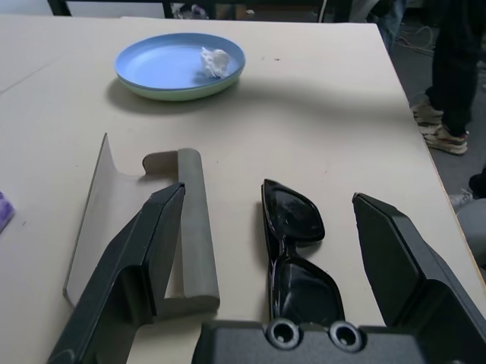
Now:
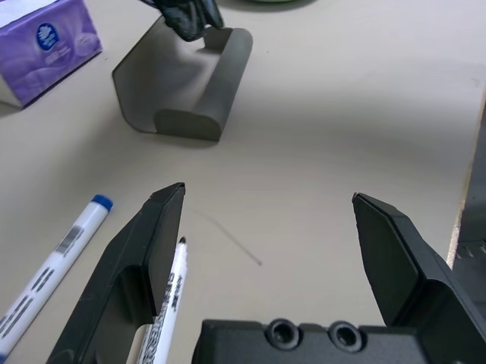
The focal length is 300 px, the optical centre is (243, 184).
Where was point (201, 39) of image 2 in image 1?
[138, 164]
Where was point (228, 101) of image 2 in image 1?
[212, 254]
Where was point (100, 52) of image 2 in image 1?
[13, 216]
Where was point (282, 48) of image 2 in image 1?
[230, 153]
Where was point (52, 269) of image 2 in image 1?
out of view
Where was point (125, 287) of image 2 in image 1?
on the gripper
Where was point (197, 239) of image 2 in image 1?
out of view
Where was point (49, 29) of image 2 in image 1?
out of view
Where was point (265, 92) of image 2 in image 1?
[238, 216]
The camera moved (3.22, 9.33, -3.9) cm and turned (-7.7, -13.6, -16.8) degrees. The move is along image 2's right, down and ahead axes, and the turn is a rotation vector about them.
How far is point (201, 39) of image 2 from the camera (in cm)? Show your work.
Same point in image 1: (138, 164)
Lens distortion: small
With the camera's turn undone = (138, 164) rotated by (7.7, 13.6, 16.8) degrees = (226, 106)
Disparity in y = 106 - 39 = 67 px
Pixels from centre = 106 - 184 = -78 px
Depth = (focal length * move down - pixels from centre * move ahead) / disparity = (300 * 9.33 - (-78) * (-3.9)) / 67 = (2799 - 304.2) / 67 = 2494.8 / 67 = 37.2 cm
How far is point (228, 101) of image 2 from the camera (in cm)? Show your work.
Same point in image 1: (212, 254)
Lens distortion: small
With the camera's turn undone = (212, 254) rotated by (7.7, 13.6, 16.8) degrees = (270, 211)
Disparity in y = 211 - 101 = 110 px
Pixels from centre = 211 - 184 = 27 px
Depth = (focal length * move down - pixels from centre * move ahead) / disparity = (300 * 9.33 - 27 * (-3.9)) / 110 = (2799 - (-105.3)) / 110 = 2904.3 / 110 = 26.4 cm
